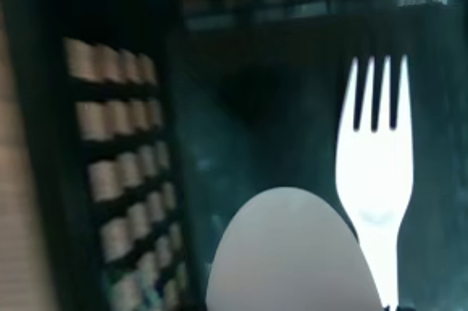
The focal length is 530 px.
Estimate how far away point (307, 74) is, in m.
0.175
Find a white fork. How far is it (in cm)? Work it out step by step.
Location: (375, 152)
Endpoints: (336, 185), (412, 185)
Size in pixels = 412 - 336 = 76 px
Physical size ≈ 2.6 cm
Depth = focal length · physical size / size in pixels = 530 · 2.6 / 76 = 18.1 cm
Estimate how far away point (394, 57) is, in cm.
17.5
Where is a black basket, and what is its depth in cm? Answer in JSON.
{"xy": [304, 2], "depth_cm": 17.2}
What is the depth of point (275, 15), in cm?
17.2
